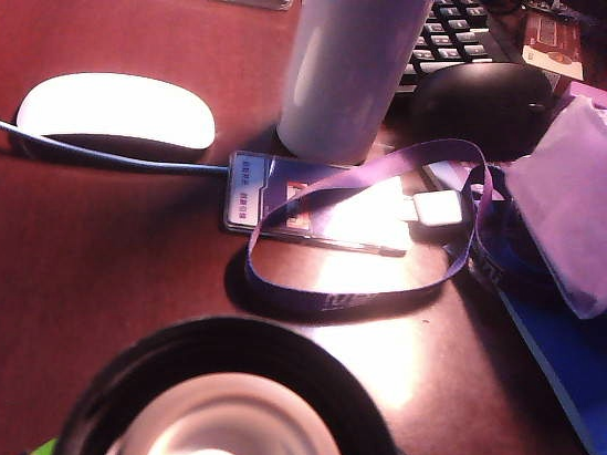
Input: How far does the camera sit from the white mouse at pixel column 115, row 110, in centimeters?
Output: 29.6
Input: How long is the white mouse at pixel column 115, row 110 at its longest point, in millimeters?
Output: 114
